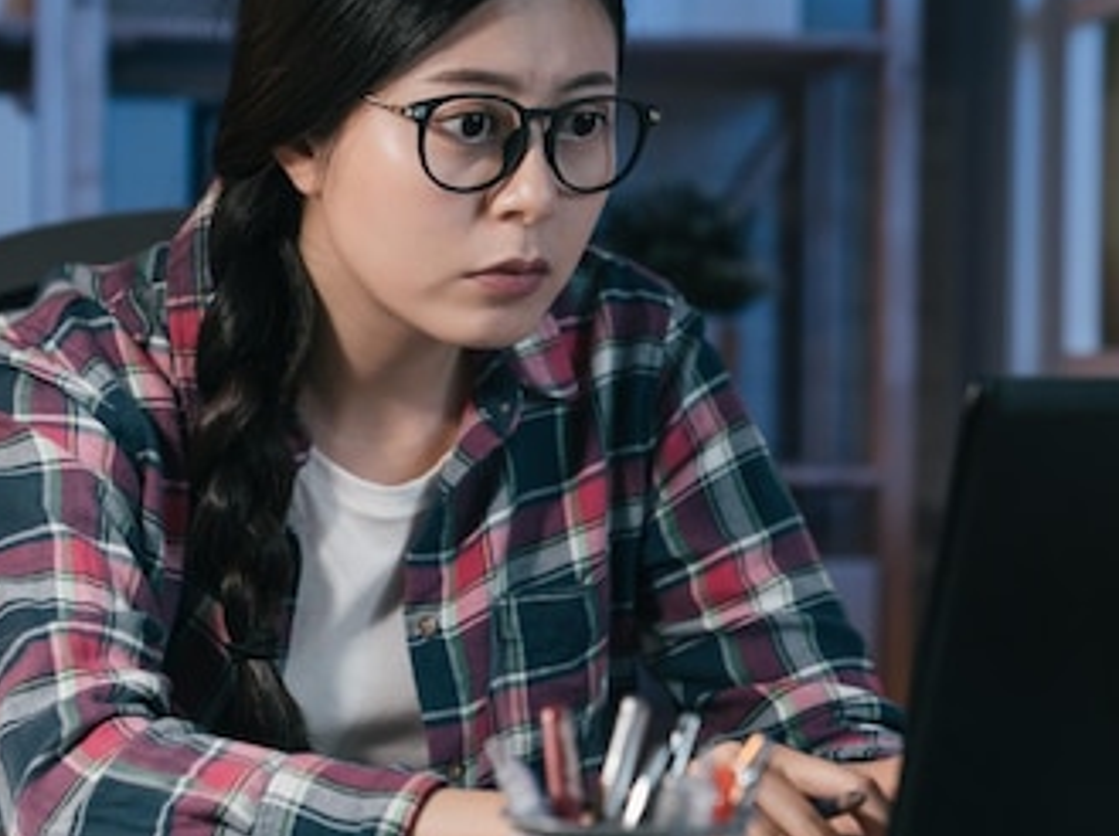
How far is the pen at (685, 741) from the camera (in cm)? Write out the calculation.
Edge pixels: (688, 713), (678, 775)
Actual size parallel to the image plane ≈ 2.4 cm
Size in the image = √((688 − 678)² + (775 − 713)²) = 63 px
Focal length ≈ 5290 px
Distance from the camera = focal length × actual size ÷ size in the image = 5290 × 2.4 ÷ 63 = 201.5 cm
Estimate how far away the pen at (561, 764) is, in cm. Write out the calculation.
Edge pixels: (552, 706), (572, 823)
Actual size parallel to the image plane ≈ 4.4 cm
Size in the image = √((572 − 552)² + (823 − 706)²) = 119 px
Distance from the camera = focal length × actual size ÷ size in the image = 5290 × 4.4 ÷ 119 = 195.6 cm
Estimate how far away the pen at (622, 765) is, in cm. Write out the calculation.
Edge pixels: (640, 697), (606, 821)
Actual size parallel to the image plane ≈ 4.8 cm
Size in the image = √((640 − 606)² + (821 − 697)²) = 129 px
Distance from the camera = focal length × actual size ÷ size in the image = 5290 × 4.8 ÷ 129 = 196.8 cm
